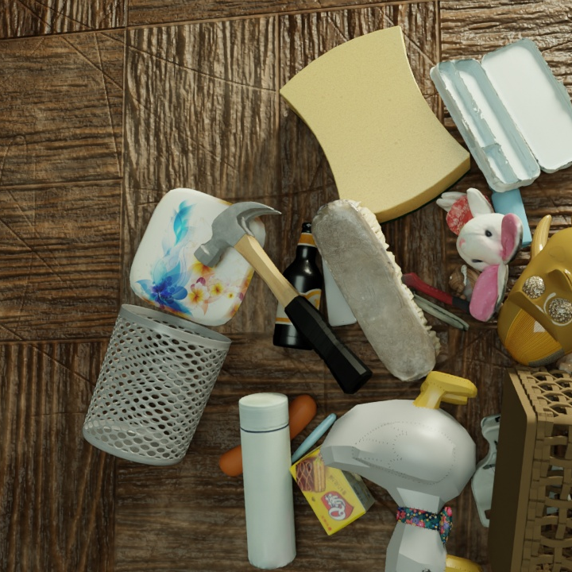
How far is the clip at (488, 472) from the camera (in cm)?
98.0
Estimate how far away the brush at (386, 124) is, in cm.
105.2
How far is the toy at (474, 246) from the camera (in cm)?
97.8
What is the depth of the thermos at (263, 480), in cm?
98.7
